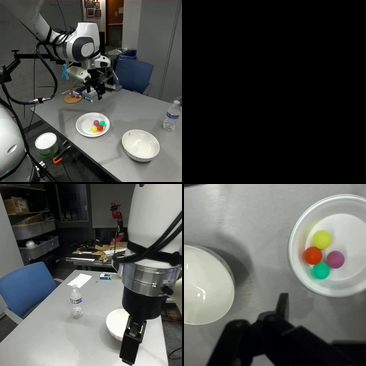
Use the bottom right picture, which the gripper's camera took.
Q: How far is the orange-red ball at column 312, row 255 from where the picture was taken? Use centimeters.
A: 37.7 centimeters
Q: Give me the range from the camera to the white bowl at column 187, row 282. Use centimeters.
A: 46.2 centimeters
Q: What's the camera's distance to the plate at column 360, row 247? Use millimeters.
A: 389 millimeters
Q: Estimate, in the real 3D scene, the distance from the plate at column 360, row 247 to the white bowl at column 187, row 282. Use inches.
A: 15.8 inches
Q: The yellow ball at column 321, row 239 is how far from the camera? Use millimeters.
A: 373 millimeters
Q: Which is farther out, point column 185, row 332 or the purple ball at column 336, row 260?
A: Point column 185, row 332
